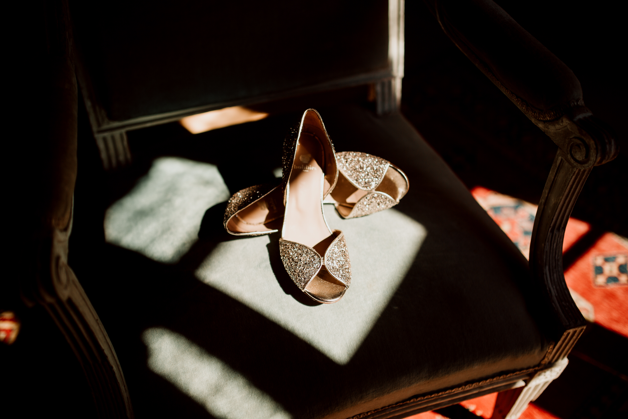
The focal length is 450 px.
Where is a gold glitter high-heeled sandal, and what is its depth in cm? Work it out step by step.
Pixel: (309, 213)
Edge pixels: (303, 113), (320, 301)
Size in pixels = √((320 − 303)² + (301 − 113)²) = 189 px
Physical size ≈ 21.0 cm
Depth = focal length × physical size ÷ size in pixels = 450 × 21.0 ÷ 189 = 50.0 cm
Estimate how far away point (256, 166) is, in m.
0.559
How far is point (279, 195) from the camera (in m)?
0.520
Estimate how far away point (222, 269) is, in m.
0.462
